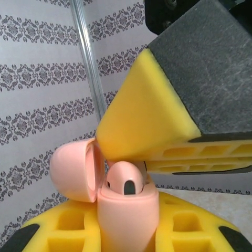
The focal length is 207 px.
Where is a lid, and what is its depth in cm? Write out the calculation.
Position in the image: (71, 171)
Edges: (77, 141), (77, 200)
Span in the image = 200 - 141 = 59 px
Physical span ≈ 2.1 cm
Depth = focal length * physical span / span in the image = 207 * 2.1 / 59 = 7.4 cm
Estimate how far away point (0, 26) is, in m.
0.550
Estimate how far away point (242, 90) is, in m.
0.055
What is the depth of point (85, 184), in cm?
6.8
